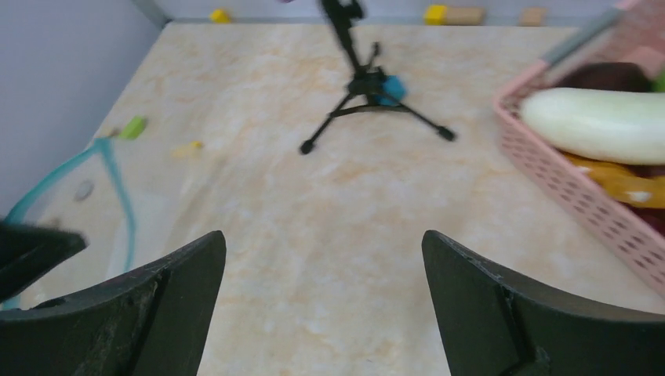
**Question:** From the gripper camera's point of view, where exactly is the smooth white vegetable? Please answer with x, y, z in centimeters using the axes x right, y down, z forward.
**Answer:** (20.6, -5.0, 25.7)

